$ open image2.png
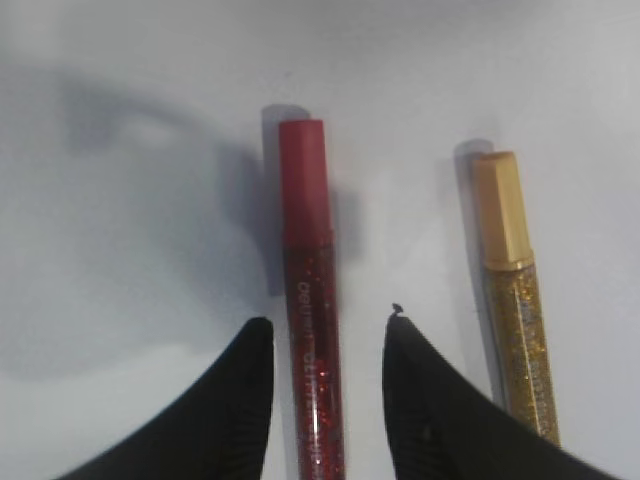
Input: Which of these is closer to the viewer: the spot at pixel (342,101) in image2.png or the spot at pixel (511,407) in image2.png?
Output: spot at pixel (342,101) in image2.png
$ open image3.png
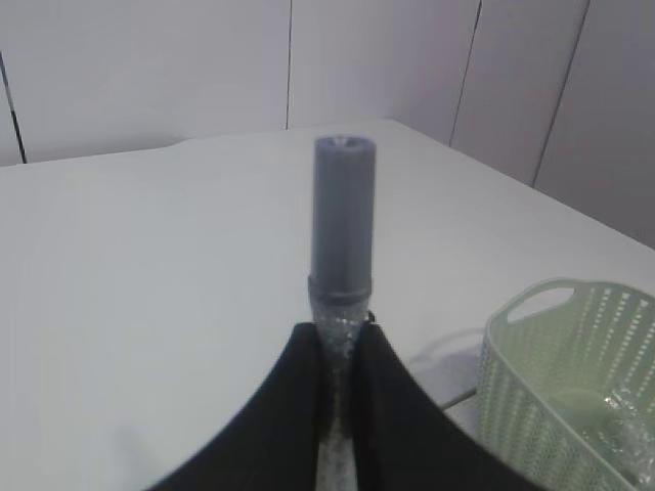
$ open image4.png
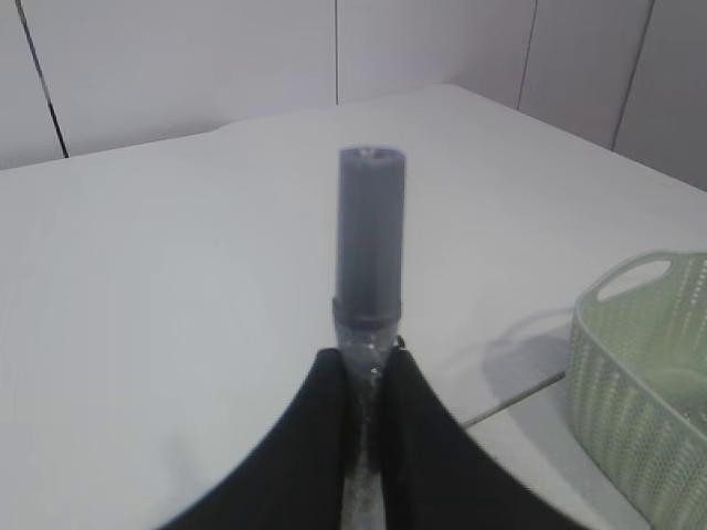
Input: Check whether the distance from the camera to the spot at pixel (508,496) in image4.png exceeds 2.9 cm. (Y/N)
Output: Y.
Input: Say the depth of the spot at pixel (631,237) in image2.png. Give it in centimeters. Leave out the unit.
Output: 16
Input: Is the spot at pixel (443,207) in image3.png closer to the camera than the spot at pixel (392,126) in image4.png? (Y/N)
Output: Y.
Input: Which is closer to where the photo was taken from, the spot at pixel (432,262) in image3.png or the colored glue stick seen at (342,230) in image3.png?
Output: colored glue stick seen at (342,230) in image3.png
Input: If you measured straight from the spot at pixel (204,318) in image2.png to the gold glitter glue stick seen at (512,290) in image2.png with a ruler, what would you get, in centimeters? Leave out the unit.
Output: 9
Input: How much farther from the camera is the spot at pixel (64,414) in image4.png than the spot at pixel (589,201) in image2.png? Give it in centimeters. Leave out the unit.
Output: 21
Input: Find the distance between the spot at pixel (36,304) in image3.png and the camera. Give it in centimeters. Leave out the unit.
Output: 43
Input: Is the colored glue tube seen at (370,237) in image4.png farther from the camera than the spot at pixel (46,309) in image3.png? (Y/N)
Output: N.
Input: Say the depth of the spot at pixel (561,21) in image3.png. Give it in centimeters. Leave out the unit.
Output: 105
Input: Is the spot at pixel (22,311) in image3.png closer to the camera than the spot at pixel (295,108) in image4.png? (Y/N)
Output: Y.
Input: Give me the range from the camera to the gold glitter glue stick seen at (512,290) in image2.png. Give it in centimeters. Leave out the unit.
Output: 14
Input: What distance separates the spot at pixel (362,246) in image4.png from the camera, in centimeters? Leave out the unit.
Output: 10
